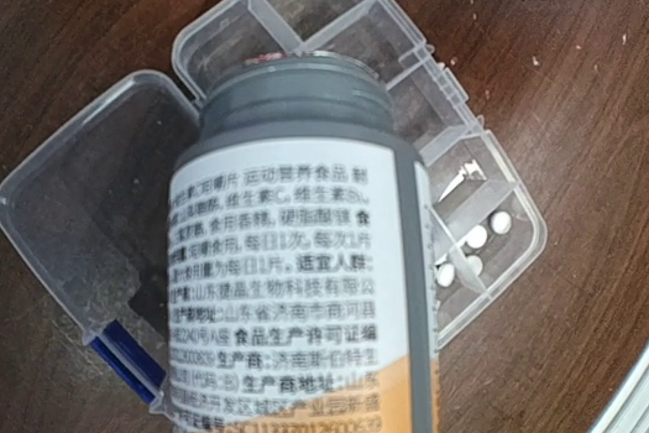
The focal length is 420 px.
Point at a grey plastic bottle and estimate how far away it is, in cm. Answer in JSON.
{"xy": [289, 295], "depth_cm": 5.4}
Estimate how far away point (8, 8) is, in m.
0.112
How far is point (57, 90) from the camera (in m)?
0.120
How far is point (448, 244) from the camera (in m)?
0.124
